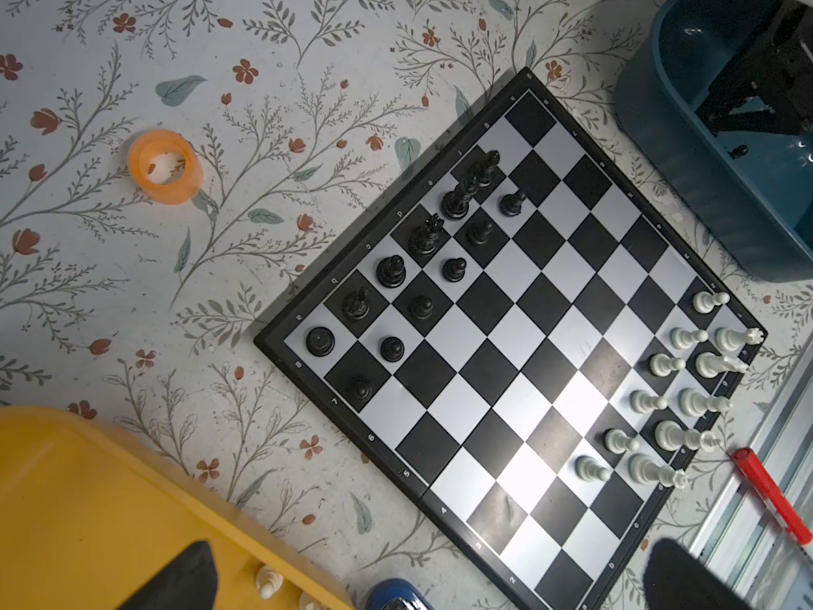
(1) Which way must the camera pan, right or left, for the white chessman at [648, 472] to leave the frame without ever passing the middle? Answer in JSON.
Solution: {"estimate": "left"}
(2) Which way should a virtual pan shift the view, left or right, so that the white chessman drifts toward the centre? Answer in JSON.
Solution: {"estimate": "right"}
